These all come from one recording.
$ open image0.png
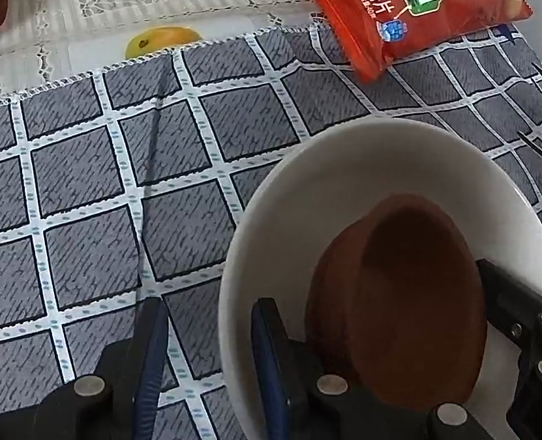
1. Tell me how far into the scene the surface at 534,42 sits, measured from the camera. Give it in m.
0.360
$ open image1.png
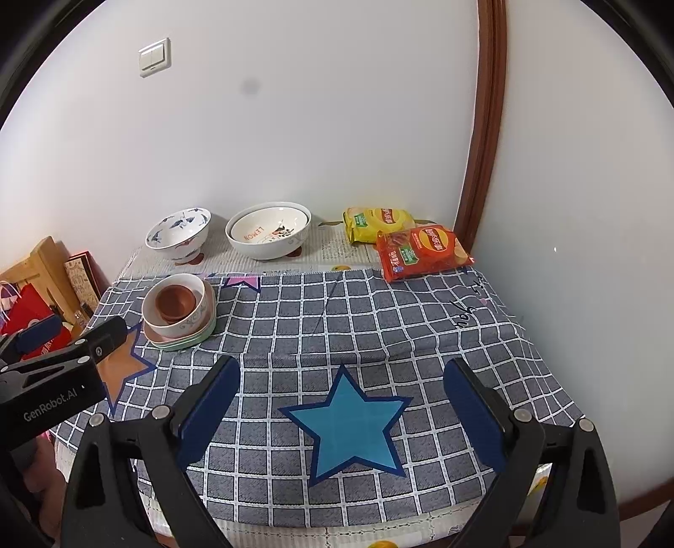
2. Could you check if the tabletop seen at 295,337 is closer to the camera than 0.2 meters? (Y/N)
N
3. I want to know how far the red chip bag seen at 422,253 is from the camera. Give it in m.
0.489
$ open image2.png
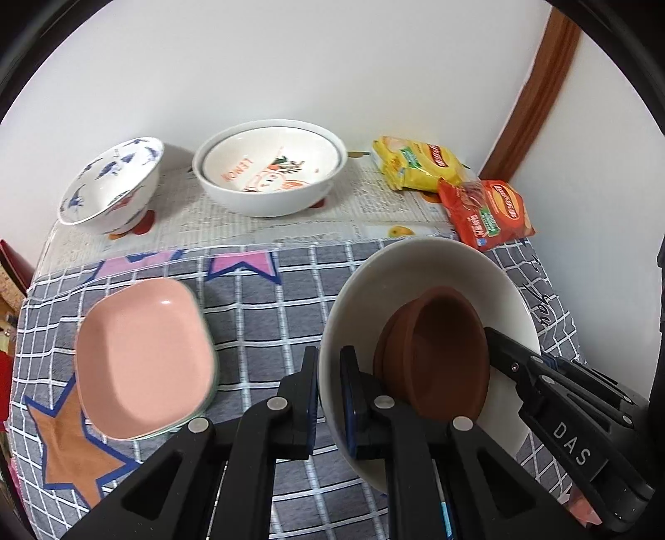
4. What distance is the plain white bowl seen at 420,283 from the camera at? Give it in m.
0.130
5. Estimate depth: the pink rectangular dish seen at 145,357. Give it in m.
0.191
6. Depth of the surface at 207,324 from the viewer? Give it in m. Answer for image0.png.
0.143
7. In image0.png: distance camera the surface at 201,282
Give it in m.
0.148
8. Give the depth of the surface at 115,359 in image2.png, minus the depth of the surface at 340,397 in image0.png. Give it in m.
0.106
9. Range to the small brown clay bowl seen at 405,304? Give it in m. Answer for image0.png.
0.122
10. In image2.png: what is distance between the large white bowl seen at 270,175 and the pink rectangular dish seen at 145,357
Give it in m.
0.282
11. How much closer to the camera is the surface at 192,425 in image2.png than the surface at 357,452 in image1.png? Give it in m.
0.211
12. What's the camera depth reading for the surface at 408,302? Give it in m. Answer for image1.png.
0.450
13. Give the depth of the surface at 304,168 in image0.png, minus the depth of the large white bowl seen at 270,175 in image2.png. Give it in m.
-0.219
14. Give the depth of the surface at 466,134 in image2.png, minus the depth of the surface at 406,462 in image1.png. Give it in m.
0.169
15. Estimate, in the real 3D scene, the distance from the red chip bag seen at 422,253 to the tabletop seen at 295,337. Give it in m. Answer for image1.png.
0.286
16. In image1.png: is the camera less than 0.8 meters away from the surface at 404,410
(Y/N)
Y
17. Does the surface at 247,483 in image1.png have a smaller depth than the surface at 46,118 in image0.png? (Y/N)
N
